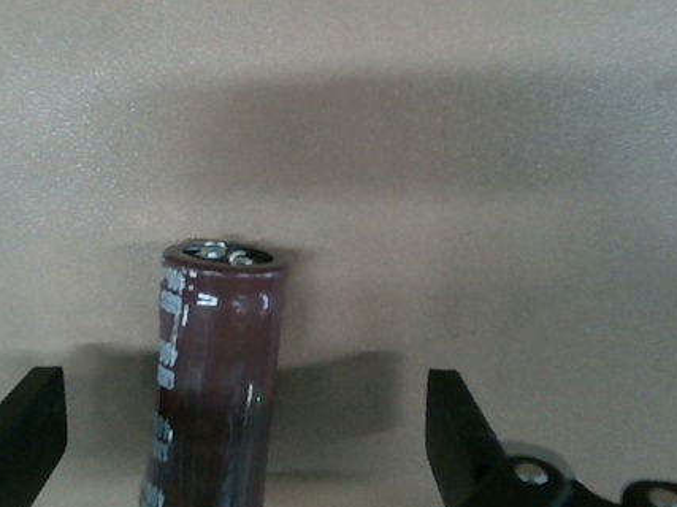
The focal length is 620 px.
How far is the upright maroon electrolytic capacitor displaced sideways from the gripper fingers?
5 mm to the left
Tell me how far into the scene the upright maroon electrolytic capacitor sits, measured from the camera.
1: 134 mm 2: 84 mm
1
